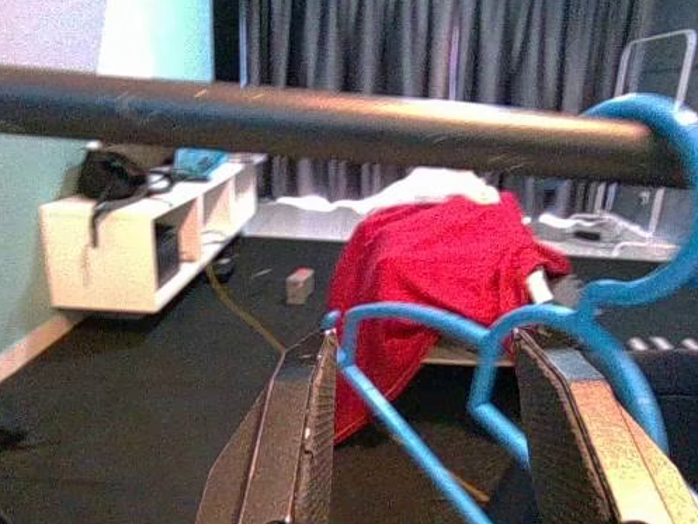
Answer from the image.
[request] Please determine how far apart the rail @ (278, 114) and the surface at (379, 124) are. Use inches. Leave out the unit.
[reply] 1.0
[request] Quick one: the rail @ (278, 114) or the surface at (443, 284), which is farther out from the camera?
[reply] surface at (443, 284)
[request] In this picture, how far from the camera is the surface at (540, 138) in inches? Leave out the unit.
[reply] 5.6
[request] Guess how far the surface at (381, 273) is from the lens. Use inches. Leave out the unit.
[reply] 54.7
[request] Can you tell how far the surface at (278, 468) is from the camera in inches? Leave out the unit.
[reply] 2.8
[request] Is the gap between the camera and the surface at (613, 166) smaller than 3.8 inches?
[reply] No.
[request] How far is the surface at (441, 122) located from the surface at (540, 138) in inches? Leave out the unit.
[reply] 1.0
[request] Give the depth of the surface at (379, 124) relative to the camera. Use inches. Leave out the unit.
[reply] 5.7
